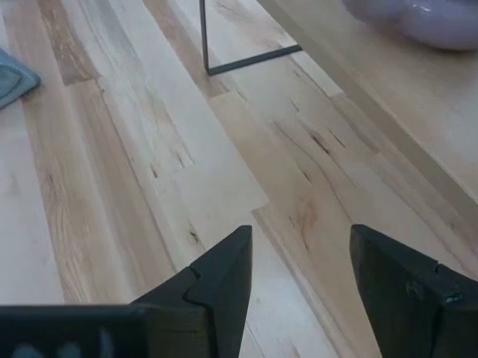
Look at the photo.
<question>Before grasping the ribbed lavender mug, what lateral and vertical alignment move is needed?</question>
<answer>89 mm to the right, 73 mm up</answer>
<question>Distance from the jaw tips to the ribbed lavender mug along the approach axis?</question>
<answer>91 mm</answer>
